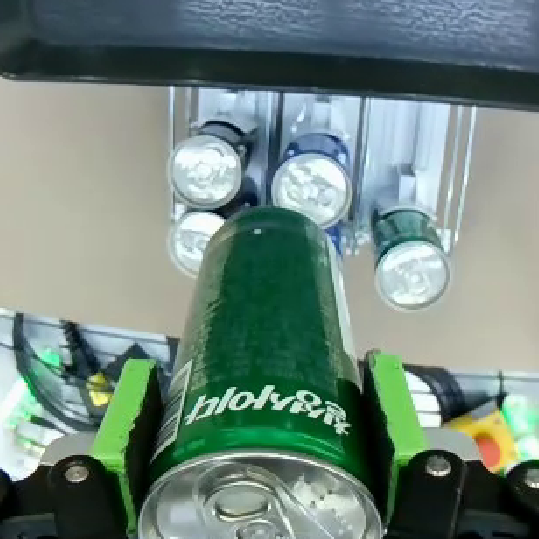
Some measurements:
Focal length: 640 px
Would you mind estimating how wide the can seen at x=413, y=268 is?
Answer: 0.047 m.
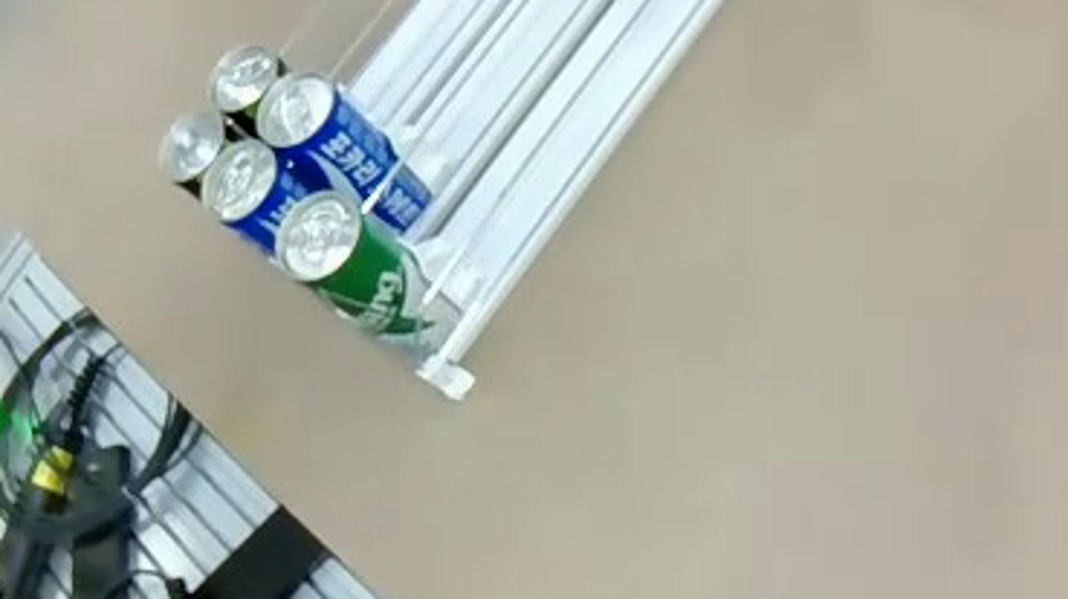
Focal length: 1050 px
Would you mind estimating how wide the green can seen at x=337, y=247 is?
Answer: 0.048 m.
